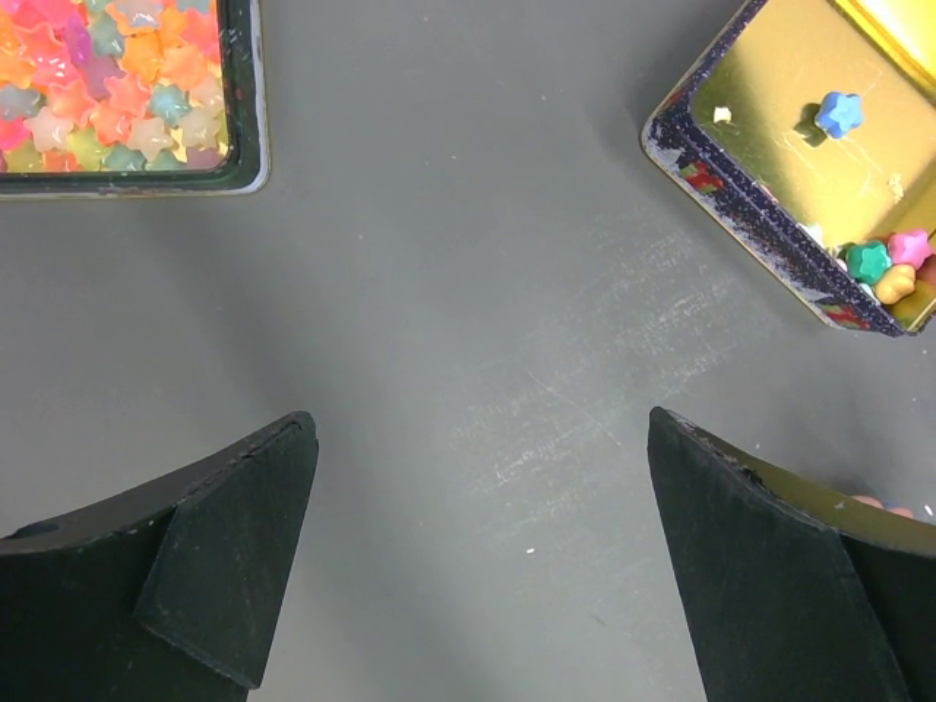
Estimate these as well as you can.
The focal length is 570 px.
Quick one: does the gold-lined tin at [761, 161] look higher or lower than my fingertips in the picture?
higher
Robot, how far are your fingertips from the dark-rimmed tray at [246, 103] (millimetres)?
206 mm
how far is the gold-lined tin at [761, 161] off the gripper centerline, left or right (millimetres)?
right by 156 mm
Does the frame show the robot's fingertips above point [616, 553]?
yes
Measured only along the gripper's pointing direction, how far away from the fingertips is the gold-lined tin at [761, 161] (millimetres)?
204 mm
